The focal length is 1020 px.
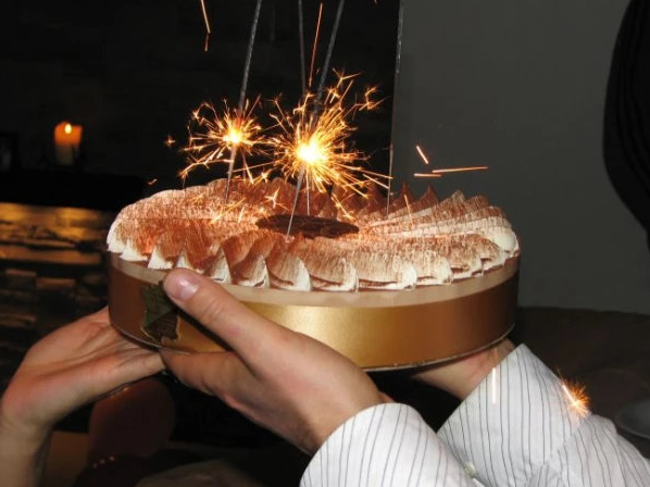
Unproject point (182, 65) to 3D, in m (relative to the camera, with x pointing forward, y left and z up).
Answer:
(3.43, 0.48, 0.60)

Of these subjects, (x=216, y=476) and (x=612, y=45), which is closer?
(x=216, y=476)

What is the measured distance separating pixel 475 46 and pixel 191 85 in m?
0.99

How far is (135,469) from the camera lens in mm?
1927

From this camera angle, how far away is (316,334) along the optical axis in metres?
0.80

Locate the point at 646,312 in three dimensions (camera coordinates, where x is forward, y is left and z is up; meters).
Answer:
(3.55, -1.13, -0.24)

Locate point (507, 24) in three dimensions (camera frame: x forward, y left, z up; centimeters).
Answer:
(350, -63, 76)

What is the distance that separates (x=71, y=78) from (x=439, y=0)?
130 centimetres

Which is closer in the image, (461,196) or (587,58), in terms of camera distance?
(461,196)

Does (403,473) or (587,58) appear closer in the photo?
(403,473)

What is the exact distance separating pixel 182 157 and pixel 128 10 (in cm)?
52

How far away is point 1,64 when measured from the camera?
3.59 meters

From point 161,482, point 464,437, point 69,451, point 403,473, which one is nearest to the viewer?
point 403,473

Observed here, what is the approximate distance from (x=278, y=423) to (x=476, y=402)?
0.24m

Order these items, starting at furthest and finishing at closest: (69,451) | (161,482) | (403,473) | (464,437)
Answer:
(69,451) → (161,482) → (464,437) → (403,473)

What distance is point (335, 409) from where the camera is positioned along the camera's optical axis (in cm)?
77

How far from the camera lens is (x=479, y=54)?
3536mm

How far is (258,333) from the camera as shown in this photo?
752mm

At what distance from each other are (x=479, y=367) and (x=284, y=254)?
0.95 ft

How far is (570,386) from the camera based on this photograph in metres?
1.70

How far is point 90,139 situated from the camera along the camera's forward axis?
356 cm

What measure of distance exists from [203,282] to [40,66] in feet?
9.86

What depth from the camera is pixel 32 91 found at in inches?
141
